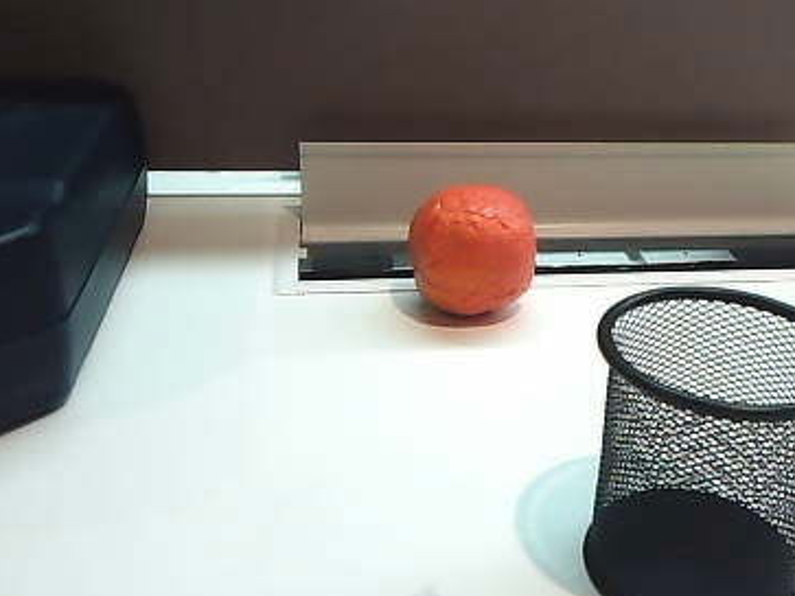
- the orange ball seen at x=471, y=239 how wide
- About 6.7 centimeters.
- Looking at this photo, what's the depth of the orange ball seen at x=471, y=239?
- It's roughly 51.8 centimeters from the lens.
